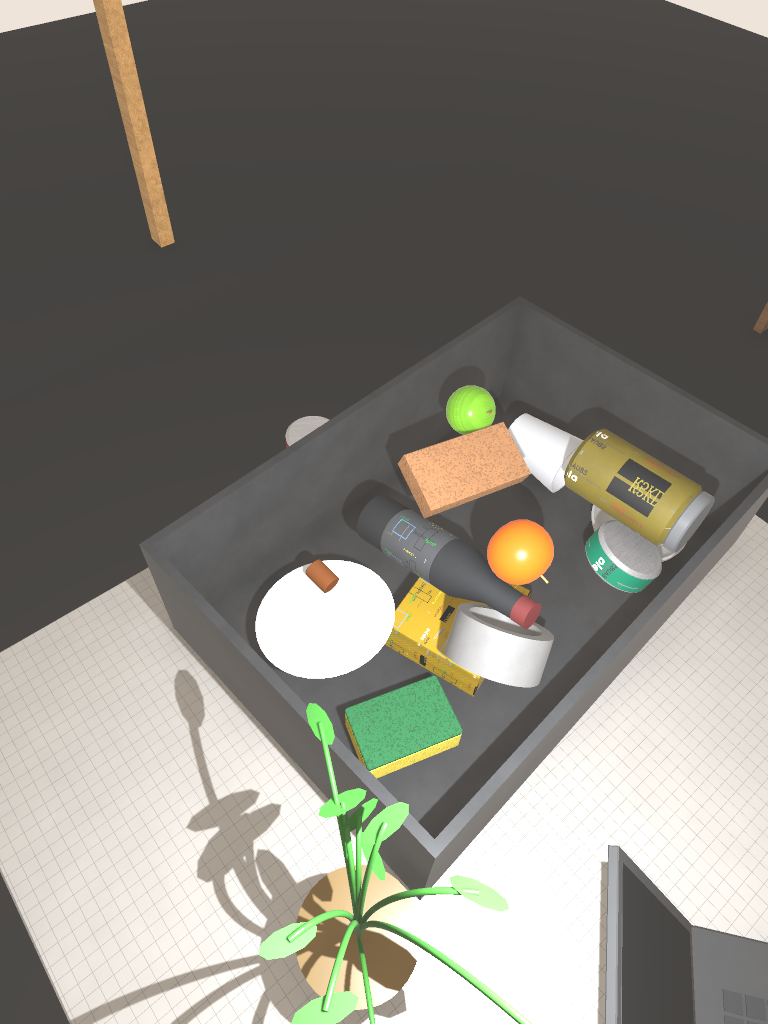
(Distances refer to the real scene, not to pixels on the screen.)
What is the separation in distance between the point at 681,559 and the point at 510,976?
52.5 centimetres

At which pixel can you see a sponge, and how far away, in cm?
(403, 726), 73.9 cm

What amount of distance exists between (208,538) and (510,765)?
389 millimetres

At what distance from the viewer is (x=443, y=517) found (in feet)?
3.13

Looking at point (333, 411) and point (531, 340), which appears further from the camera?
point (333, 411)

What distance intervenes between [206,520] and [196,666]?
181 millimetres

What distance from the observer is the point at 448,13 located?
171.56 inches

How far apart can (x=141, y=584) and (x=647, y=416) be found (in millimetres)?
670

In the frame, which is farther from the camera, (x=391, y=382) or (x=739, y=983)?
(x=391, y=382)

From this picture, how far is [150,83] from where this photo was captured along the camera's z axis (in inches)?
143.51

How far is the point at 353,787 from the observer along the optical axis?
61.5 centimetres

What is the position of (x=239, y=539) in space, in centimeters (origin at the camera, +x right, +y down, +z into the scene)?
(-16.4, 3.1, 81.9)

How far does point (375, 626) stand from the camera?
2.636ft

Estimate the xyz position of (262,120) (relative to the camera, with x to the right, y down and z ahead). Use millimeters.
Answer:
(-578, -1863, 3432)

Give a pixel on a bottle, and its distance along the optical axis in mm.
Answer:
(441, 559), 773 mm

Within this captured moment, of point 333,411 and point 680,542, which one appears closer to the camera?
point 680,542

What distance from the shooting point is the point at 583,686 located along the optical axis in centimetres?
63.4

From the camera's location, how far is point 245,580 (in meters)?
0.88

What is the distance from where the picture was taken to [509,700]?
801 millimetres
